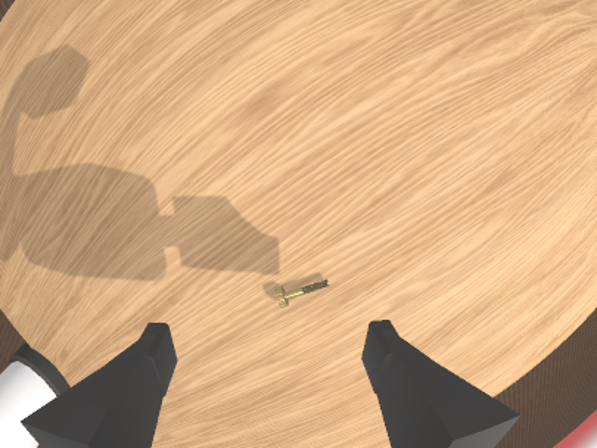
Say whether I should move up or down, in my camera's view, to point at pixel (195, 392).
down
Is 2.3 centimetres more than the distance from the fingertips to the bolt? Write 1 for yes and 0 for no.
0
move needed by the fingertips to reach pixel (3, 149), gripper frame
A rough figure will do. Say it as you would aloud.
left: twenty-one centimetres; up: ten centimetres; forward: eight centimetres
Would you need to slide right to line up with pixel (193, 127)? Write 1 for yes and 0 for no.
0
